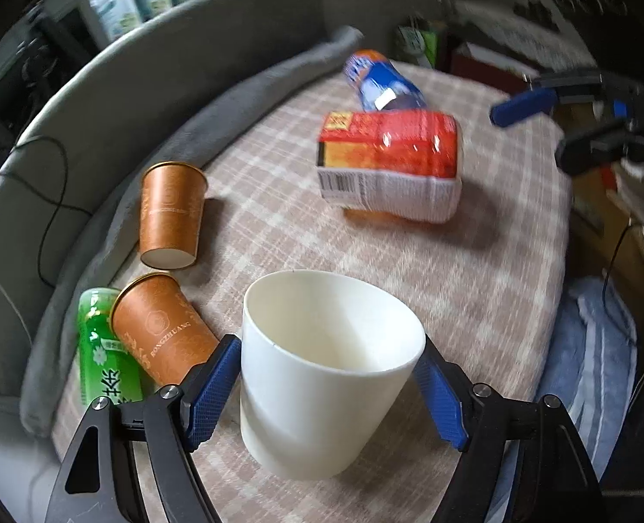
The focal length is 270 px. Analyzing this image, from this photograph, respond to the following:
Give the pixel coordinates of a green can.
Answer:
(102, 347)

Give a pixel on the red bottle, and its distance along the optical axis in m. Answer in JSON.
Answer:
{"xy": [392, 166], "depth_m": 0.156}

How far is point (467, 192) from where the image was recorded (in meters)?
0.22

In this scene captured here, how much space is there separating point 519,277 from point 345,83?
34.6 cm

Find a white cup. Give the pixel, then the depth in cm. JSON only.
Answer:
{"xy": [326, 369], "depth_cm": 7.2}

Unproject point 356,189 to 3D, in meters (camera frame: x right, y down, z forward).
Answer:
(0.024, -0.050, 0.178)

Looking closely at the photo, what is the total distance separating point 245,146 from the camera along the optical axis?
0.30 meters

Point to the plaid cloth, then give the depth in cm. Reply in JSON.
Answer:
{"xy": [482, 291], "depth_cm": 17.7}

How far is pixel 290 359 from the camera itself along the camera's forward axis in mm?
74

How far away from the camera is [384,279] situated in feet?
0.64

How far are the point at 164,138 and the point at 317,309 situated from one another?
298mm

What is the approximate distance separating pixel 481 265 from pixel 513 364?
0.273ft

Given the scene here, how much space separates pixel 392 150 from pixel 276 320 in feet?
0.40

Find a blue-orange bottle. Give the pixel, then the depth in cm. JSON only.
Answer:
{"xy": [383, 85], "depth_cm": 21.4}

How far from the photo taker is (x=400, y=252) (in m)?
0.20

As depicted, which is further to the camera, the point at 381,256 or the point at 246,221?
the point at 246,221

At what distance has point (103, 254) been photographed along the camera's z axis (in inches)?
8.86

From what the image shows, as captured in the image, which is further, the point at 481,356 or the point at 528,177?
the point at 528,177

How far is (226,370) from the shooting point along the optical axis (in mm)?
94

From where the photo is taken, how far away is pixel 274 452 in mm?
92

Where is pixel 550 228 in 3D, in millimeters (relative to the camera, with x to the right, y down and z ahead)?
(222, -34, 186)

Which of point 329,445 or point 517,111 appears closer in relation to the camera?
point 329,445
